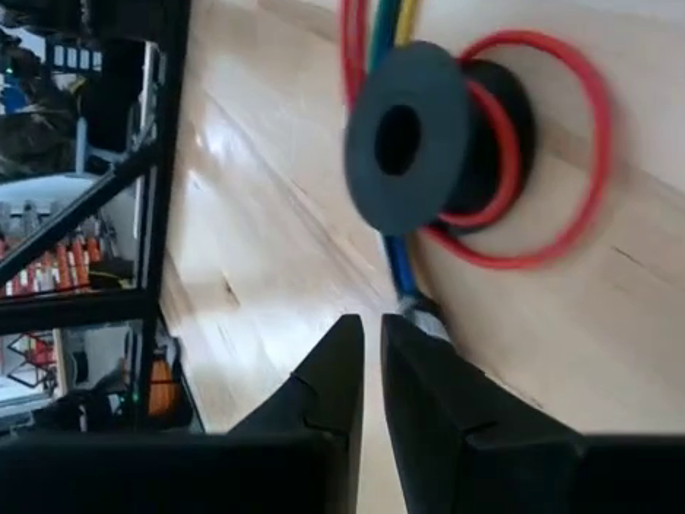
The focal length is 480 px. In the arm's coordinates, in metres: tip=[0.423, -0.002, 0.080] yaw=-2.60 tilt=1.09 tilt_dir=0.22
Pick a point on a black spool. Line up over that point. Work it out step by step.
Black spool: at (422, 146)
Spot straight below the gripper: (586, 298)
Gap right in the picture ≈ -0.040 m
Gap up in the picture ≈ 0.050 m
Picture right, in the arm's axes = (cos(yaw), sin(yaw)) = (cos(-2.60), sin(-2.60)) = (-0.857, -0.516)
Picture up, in the arm's axes = (-sin(yaw), cos(yaw)) = (0.516, -0.857)
Move = gap right × picture right + gap up × picture up = -0.040 × (-0.857, -0.516) + 0.050 × (0.516, -0.857) = (0.060, -0.022) m
Target = tip + move = (0.423, -0.002) + (0.060, -0.022) = (0.483, -0.024) m
Distance to move = √(0.060² + (-0.022)²) = 0.064 m
Lined up before moving (within 0.02 m)? 0.064 ≥ 0.02, so no
